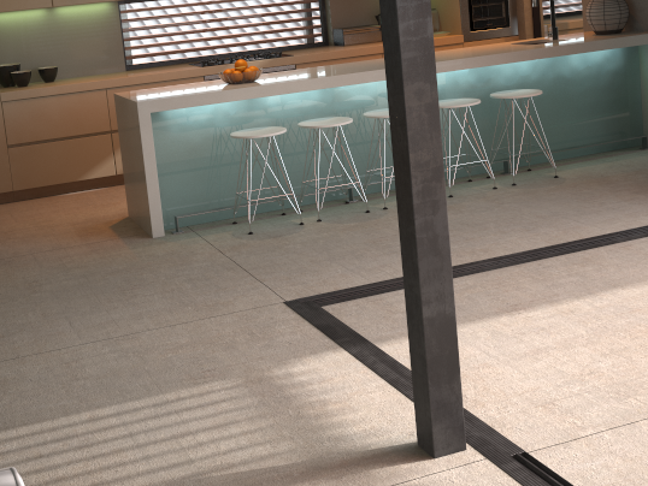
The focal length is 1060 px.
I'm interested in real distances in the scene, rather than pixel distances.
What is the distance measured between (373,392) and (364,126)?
12.0ft

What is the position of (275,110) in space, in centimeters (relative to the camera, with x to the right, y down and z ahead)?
(-34, -92, 729)

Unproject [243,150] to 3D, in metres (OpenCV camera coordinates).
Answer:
(-0.55, -0.63, 7.26)

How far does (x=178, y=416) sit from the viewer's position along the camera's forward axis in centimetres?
415

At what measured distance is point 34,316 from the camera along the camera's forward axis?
556 centimetres

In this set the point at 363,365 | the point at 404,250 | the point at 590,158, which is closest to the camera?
the point at 404,250

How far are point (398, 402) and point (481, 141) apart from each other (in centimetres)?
365

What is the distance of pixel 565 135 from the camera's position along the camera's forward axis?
8202mm

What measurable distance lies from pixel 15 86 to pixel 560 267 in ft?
17.2

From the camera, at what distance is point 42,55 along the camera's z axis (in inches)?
356

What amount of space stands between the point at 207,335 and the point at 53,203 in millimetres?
3813

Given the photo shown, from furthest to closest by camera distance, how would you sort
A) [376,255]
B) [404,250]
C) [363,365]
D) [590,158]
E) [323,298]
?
[590,158] → [376,255] → [323,298] → [363,365] → [404,250]

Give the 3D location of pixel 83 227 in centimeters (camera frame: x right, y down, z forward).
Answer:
(-168, -11, 747)

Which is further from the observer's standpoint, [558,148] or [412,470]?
[558,148]

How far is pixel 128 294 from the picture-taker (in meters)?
5.80

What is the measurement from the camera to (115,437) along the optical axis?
13.2 ft

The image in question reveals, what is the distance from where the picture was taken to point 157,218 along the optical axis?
274 inches

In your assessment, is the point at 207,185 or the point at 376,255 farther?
the point at 207,185

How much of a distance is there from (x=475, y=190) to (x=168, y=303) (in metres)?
2.75

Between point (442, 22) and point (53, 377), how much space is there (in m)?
6.48

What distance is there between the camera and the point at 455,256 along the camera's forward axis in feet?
19.4

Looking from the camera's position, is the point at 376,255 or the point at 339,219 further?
the point at 339,219

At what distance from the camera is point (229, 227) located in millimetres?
7066
